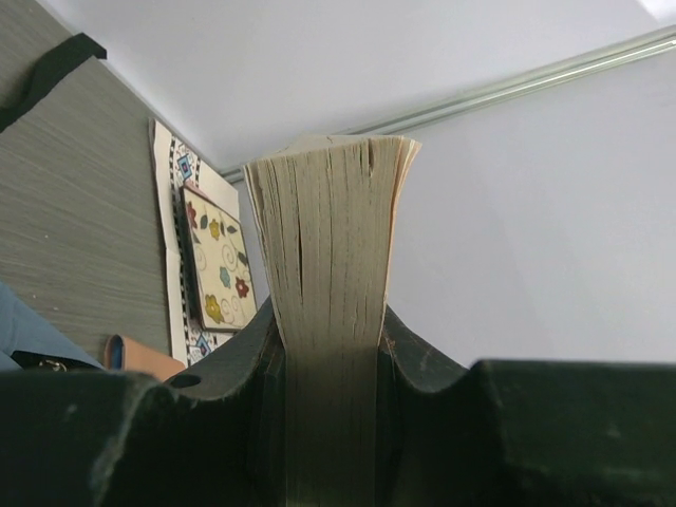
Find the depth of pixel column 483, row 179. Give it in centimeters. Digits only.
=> 77.2
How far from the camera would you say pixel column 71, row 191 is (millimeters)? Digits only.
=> 396
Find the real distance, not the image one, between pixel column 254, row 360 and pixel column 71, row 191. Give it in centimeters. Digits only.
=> 40.1
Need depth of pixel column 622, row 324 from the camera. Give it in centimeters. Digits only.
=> 66.2
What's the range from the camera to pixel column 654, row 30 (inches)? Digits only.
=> 29.2
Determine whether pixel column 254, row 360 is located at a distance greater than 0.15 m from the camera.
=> nope
